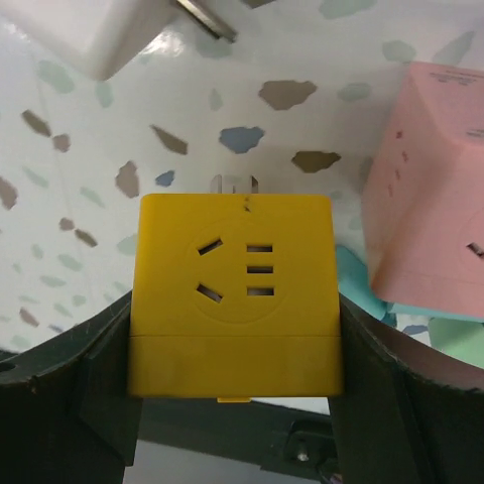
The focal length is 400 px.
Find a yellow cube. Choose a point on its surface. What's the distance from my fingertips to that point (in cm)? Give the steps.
Where the fingertips would meet: pixel (236, 296), depth ~ 14.9 cm
Yellow cube: pixel (235, 305), depth ~ 10.8 cm
Ahead = object depth - fingertip depth = 10.8 - 14.9 = -4.1 cm
Right of the fingertips ~ 0.0 cm
Down from the fingertips ~ -0.2 cm
Distance = sqrt(ahead**2 + right**2 + down**2) = sqrt((-4.1)**2 + 0.0**2 + (-0.2)**2) = 4.1 cm
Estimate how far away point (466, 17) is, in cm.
12.4
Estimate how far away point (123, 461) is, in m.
0.11
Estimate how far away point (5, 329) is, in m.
0.30
